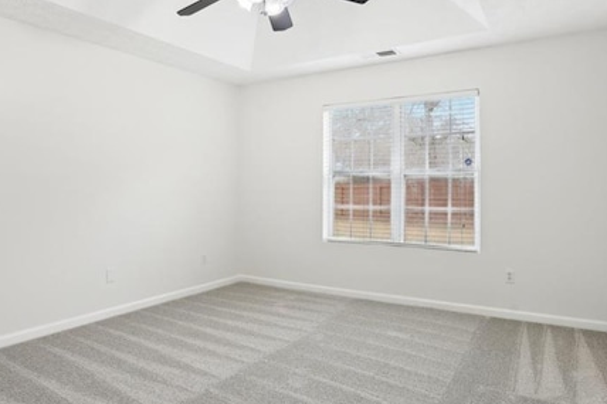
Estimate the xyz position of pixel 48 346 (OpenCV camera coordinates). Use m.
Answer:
(-1.99, 1.12, 3.48)

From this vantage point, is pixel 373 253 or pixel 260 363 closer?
pixel 260 363

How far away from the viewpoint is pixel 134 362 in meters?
3.20

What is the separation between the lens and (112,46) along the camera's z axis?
4109 mm

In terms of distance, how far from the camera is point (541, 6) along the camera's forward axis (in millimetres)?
3433

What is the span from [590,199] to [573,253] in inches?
19.3

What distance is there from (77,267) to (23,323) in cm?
62

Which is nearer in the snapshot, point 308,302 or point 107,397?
point 107,397

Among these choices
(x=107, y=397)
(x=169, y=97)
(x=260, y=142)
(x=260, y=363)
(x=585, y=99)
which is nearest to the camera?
(x=107, y=397)

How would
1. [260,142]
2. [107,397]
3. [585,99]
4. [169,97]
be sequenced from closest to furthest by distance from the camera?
[107,397] → [585,99] → [169,97] → [260,142]

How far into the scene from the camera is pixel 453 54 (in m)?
4.58

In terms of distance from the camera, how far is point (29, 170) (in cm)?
361

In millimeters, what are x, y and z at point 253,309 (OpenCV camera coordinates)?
(-514, 1078, 4598)

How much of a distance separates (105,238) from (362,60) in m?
3.16

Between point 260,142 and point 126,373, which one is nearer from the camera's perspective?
point 126,373

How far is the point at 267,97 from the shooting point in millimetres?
5677

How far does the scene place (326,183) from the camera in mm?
5369

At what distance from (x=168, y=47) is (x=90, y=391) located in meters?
2.99

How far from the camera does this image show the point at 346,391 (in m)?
2.82

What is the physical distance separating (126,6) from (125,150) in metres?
1.43

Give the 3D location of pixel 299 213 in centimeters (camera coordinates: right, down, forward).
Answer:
(-5, 13, 549)

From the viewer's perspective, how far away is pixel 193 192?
5259 millimetres

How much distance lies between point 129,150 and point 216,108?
141 centimetres
